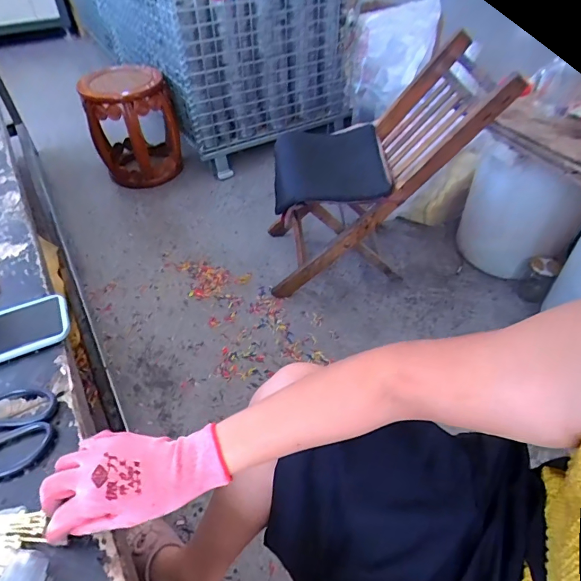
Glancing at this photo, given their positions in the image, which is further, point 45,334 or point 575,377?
point 45,334

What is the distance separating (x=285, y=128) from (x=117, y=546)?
1.644 meters

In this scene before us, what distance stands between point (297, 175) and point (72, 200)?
102.4cm

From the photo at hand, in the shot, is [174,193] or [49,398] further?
[174,193]

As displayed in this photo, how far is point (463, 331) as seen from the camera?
1226 mm

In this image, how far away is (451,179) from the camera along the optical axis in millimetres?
1338

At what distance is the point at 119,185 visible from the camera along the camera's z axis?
167.7 centimetres

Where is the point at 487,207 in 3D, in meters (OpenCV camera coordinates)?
(0.543, -0.230, 1.142)

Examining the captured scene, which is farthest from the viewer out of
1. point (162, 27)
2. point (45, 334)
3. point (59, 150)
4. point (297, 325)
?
point (59, 150)

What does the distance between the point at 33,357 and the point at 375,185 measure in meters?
0.806

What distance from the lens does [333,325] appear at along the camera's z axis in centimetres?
120.4

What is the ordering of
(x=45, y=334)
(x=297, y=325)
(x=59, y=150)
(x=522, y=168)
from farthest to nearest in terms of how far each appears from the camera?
(x=59, y=150) > (x=297, y=325) > (x=522, y=168) > (x=45, y=334)

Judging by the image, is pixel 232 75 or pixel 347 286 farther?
pixel 232 75

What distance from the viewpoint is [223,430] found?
14.69 inches

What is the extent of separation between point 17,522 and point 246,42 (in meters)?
1.541

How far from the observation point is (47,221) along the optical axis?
4.359 feet

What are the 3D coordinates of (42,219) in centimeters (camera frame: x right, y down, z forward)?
(-78.3, -22.4, 131.3)

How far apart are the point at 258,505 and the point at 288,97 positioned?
5.021ft

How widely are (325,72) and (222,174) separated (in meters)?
0.567

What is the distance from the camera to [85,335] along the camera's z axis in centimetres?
100.9

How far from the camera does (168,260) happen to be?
1.418 meters

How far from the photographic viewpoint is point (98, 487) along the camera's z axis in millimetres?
334

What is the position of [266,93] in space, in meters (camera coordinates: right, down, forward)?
(-0.093, -0.759, 1.596)
